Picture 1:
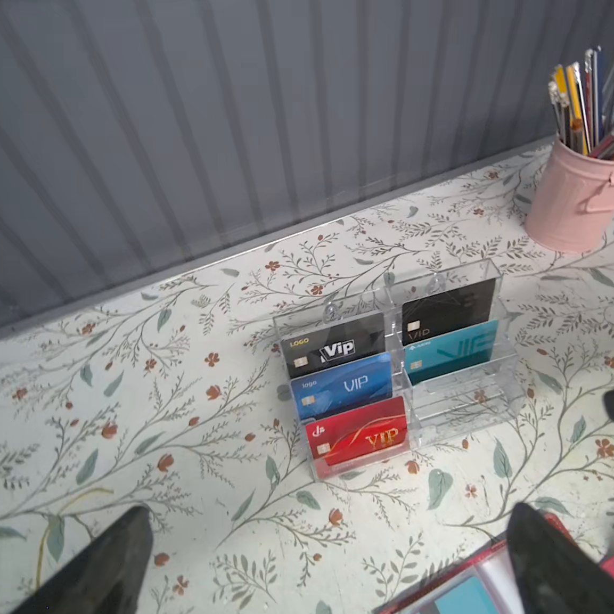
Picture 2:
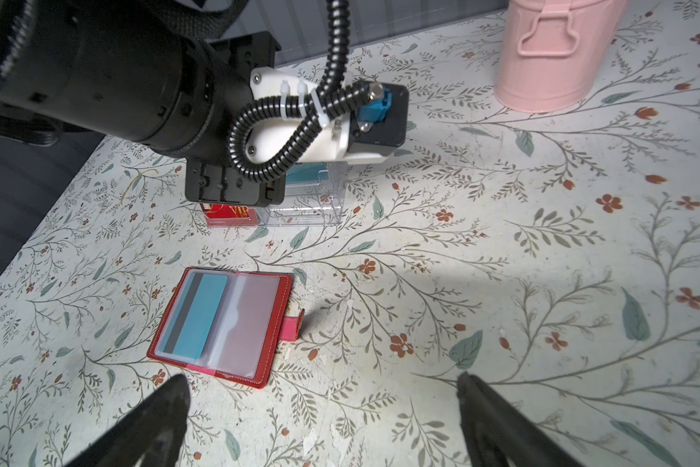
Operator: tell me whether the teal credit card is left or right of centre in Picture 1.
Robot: right
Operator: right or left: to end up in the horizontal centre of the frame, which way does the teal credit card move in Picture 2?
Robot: right
